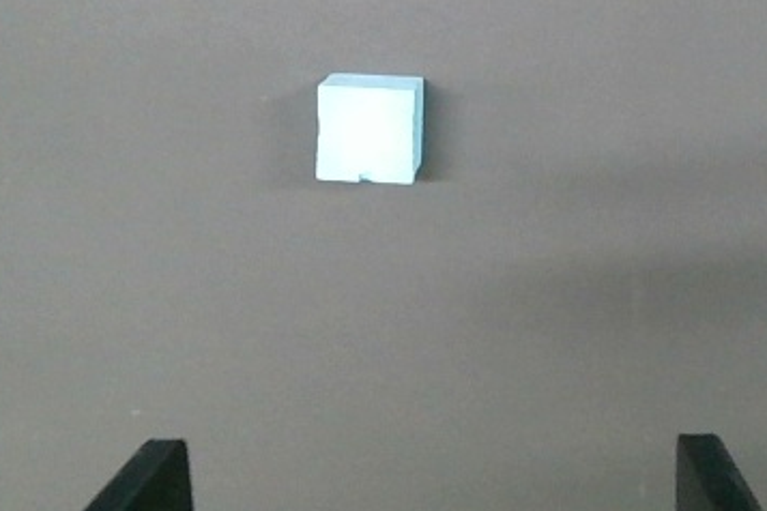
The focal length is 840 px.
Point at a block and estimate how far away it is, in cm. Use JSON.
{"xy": [366, 112], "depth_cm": 51.4}
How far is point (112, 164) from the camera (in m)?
0.577
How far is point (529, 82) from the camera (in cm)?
56.5
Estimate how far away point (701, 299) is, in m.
0.599
